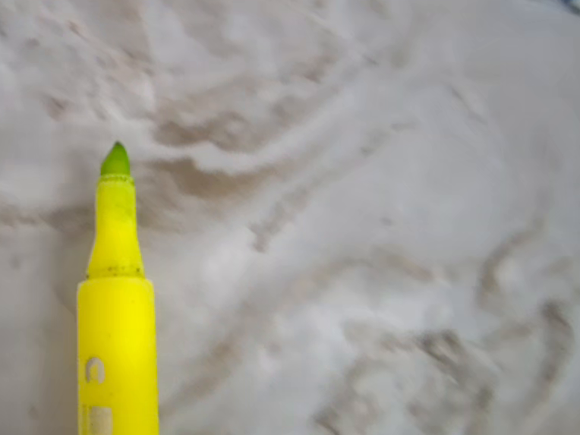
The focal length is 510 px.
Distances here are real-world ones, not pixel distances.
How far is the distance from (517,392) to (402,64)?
0.278ft

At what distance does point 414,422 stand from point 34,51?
12.0 cm

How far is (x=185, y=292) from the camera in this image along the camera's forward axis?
0.369 ft

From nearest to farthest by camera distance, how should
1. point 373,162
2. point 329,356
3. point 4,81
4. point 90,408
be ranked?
point 90,408 → point 4,81 → point 329,356 → point 373,162

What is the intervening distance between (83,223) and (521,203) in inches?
4.70

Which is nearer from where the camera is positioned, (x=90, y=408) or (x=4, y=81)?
(x=90, y=408)

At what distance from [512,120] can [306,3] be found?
66 mm

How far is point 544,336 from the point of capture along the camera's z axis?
6.21 inches

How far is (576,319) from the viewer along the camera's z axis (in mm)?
165

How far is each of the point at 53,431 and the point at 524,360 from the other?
0.393 feet

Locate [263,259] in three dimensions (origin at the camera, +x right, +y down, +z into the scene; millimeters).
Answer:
(-7, 9, 124)

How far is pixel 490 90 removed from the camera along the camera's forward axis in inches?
6.81

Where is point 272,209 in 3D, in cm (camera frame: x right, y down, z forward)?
(-0.5, -0.1, 12.9)

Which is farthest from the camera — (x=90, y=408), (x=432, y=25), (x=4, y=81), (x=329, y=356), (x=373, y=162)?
(x=432, y=25)

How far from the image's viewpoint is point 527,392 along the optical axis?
5.91 inches

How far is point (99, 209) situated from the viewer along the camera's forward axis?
9.6 centimetres

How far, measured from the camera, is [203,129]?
126 mm

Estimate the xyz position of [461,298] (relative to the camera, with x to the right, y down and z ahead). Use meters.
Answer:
(0.040, 0.020, 0.148)

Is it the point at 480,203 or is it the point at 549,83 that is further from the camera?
the point at 549,83

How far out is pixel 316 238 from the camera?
0.436ft

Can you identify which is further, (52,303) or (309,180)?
(309,180)

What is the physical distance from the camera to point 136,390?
0.085m
